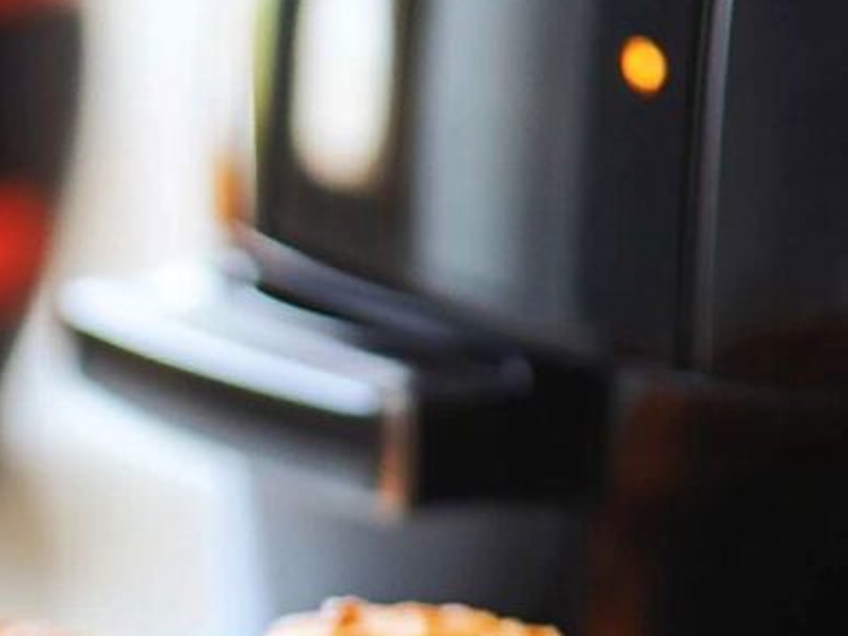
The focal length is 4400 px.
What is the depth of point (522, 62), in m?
0.660
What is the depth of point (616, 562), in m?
0.698
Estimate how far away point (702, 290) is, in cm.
65.0
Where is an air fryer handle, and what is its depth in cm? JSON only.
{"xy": [327, 391], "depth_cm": 70.3}
